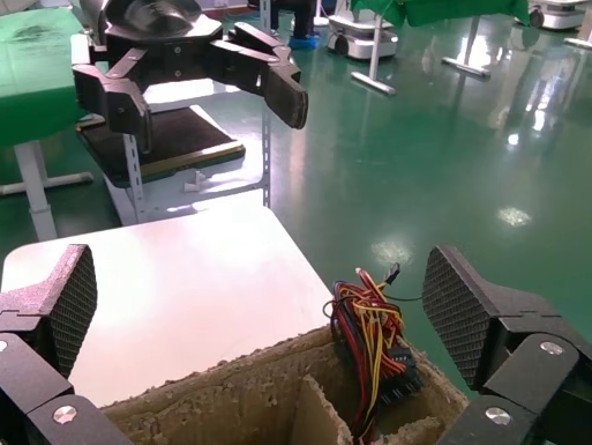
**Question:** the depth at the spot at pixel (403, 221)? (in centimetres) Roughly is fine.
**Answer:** roughly 245 centimetres

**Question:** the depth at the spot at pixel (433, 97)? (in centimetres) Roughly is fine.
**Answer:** roughly 391 centimetres

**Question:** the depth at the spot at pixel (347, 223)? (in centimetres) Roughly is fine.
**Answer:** roughly 242 centimetres

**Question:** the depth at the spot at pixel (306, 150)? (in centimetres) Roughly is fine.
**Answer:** roughly 308 centimetres

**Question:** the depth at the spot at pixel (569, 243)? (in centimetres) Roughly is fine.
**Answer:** roughly 234 centimetres

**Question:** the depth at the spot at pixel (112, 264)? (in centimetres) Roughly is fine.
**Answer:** roughly 98 centimetres

